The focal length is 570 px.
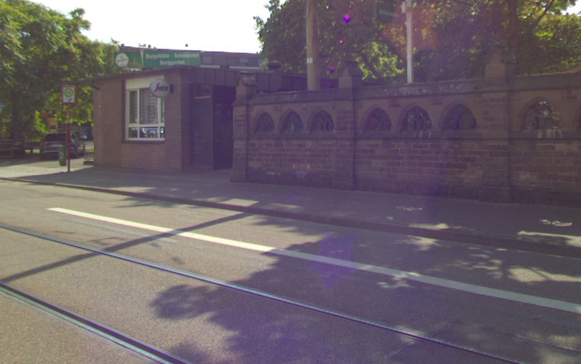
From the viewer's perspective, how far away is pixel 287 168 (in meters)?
14.0

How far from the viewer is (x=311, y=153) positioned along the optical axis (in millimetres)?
13369

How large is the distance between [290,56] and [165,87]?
1057cm

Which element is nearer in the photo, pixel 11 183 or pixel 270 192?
pixel 270 192

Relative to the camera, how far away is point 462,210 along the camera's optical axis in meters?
9.71

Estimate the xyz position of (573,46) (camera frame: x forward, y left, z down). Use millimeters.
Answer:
(12703, -6599, -3039)

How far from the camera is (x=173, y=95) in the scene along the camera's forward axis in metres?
18.8

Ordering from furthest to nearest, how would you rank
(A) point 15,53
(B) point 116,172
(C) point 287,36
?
(C) point 287,36 > (A) point 15,53 > (B) point 116,172

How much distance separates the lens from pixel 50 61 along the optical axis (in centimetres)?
3149

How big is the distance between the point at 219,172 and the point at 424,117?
325 inches

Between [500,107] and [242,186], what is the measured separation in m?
6.82

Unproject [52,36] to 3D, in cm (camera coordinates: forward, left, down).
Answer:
(3062, 1293, -769)

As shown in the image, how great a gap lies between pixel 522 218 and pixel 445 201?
2.04m

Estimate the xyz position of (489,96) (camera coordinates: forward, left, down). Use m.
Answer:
(10.24, -3.68, -1.53)

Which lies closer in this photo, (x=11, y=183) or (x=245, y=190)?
(x=245, y=190)

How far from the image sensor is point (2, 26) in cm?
2813

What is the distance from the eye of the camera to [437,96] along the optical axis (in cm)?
1104

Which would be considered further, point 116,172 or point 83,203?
point 116,172

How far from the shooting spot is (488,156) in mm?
10377

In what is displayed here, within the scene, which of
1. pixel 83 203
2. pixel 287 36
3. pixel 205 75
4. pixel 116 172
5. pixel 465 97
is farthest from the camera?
pixel 287 36

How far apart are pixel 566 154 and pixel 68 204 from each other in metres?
10.0

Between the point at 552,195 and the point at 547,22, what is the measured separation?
487 centimetres

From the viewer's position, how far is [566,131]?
31.2 feet
